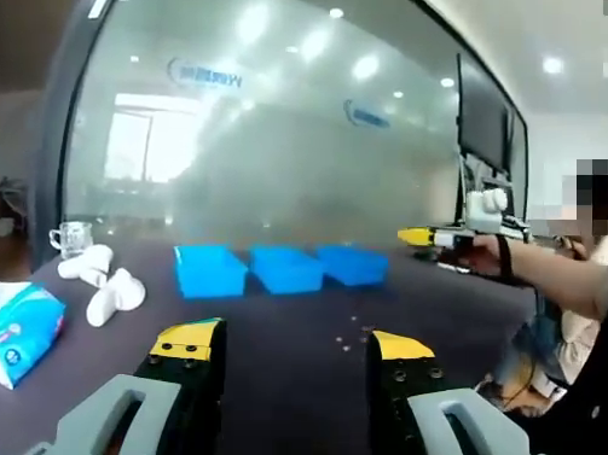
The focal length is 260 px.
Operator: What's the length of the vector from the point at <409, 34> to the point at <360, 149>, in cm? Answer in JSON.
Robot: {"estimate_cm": 81.3}
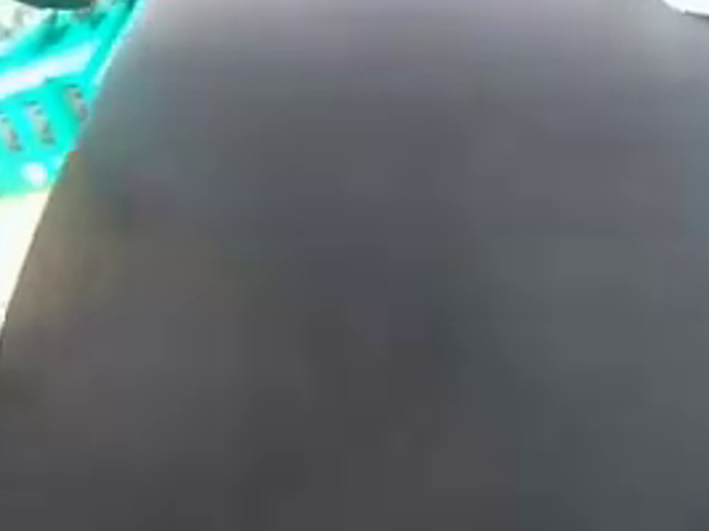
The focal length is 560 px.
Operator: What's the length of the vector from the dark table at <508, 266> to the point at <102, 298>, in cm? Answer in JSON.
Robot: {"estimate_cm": 12.7}
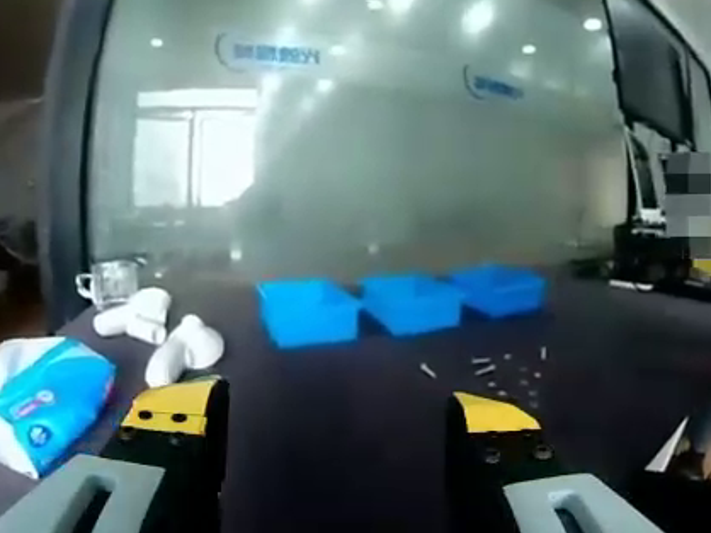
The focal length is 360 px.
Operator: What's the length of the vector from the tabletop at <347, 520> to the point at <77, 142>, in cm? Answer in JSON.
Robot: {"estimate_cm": 81.9}
